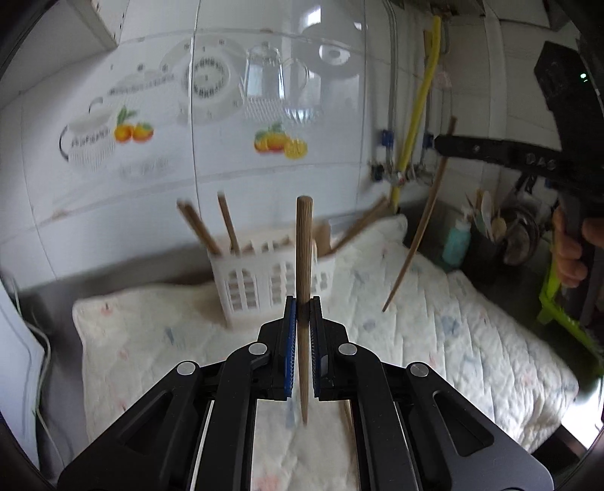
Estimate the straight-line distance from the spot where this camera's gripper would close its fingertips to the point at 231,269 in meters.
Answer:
0.20

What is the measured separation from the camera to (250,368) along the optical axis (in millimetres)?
70

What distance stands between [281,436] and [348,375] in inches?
8.98

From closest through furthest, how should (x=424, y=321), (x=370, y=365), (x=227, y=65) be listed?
(x=370, y=365) → (x=227, y=65) → (x=424, y=321)

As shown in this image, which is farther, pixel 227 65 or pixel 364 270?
pixel 364 270

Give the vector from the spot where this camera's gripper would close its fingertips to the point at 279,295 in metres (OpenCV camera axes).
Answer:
(-0.038, 0.043, 0.219)

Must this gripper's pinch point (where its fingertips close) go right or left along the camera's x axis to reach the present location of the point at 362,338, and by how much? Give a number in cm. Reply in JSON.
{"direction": "right", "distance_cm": 9.3}

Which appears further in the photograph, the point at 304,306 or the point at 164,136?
the point at 164,136

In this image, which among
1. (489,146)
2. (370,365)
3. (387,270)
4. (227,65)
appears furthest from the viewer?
(387,270)

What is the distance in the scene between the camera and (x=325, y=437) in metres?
0.20

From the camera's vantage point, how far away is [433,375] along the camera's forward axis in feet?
0.20

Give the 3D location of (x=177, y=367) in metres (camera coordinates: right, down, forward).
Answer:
(-0.045, 0.044, 0.065)

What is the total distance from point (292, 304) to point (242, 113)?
32.3cm

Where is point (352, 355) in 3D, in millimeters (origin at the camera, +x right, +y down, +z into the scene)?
(17, 40, 75)

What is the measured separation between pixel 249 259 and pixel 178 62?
31.7cm

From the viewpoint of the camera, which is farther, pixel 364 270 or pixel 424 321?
pixel 364 270

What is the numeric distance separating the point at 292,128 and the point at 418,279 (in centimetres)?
41.1

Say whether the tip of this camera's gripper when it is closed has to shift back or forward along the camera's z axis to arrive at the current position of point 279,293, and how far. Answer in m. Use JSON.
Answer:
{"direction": "forward", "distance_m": 0.217}

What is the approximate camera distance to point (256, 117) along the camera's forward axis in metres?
0.33

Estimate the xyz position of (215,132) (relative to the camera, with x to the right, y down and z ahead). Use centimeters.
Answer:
(-13.7, -17.2, 31.0)

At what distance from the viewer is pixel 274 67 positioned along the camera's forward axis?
29.8 centimetres

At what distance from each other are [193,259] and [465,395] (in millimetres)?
489

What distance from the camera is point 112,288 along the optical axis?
11.70 inches

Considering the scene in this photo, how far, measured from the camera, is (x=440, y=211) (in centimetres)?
63.1

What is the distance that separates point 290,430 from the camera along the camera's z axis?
0.21m

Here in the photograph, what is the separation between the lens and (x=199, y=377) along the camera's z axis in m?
0.06
